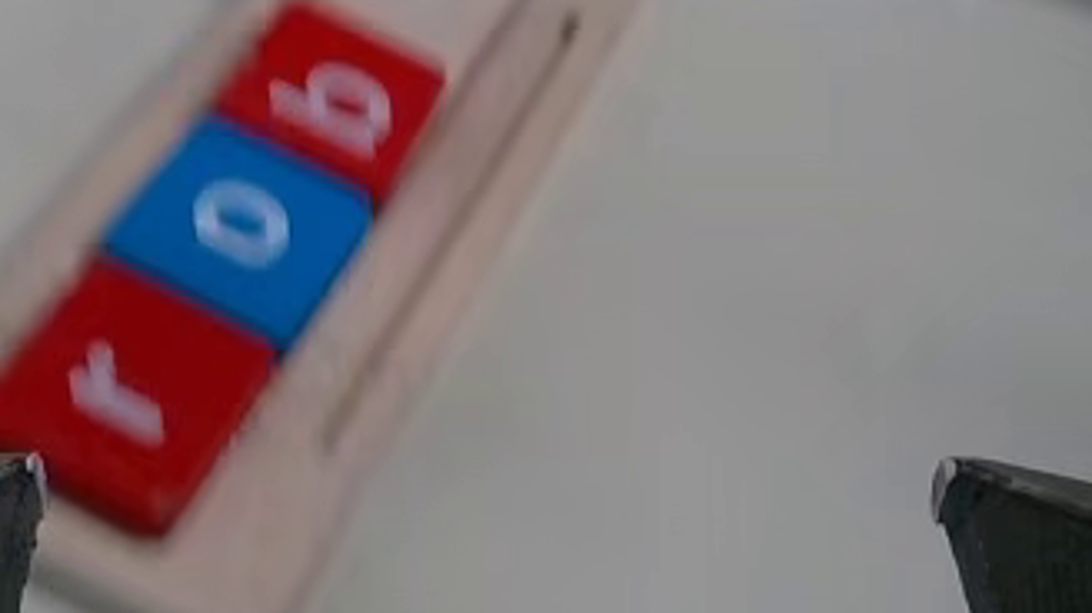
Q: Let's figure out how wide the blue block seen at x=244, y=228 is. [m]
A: 0.031 m
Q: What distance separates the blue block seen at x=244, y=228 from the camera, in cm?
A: 19.7 cm
